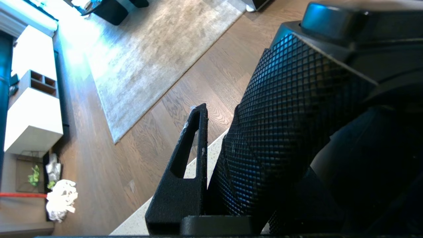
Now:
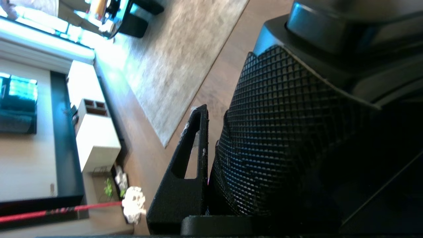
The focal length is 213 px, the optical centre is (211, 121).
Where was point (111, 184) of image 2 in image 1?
[39, 172]
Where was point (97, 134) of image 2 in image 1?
[38, 112]
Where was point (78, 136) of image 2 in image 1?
[11, 110]
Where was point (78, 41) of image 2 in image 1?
[40, 6]
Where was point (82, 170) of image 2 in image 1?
[5, 149]
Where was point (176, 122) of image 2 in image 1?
[134, 120]
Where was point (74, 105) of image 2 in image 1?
[16, 75]
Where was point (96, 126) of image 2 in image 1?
[38, 103]
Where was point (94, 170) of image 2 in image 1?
[22, 153]
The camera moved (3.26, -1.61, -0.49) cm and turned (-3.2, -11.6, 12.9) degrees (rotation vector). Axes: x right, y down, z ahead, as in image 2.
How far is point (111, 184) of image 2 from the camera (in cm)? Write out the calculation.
Match in image 1: (39, 172)
Lens distortion: small
Corrected for the turn = (39, 172) rotated by (3.2, 11.6, -12.9) degrees = (114, 182)
Parallax in x = 114 - 111 = 3 px, too small to triangulate
Estimated depth ~ 251.6 cm
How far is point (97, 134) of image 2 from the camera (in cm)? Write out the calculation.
Match in image 1: (38, 112)
Lens distortion: small
Corrected for the turn = (38, 112) rotated by (3.2, 11.6, -12.9) degrees = (101, 132)
Parallax in x = 101 - 97 = 4 px, too small to triangulate
Estimated depth ~ 246.0 cm
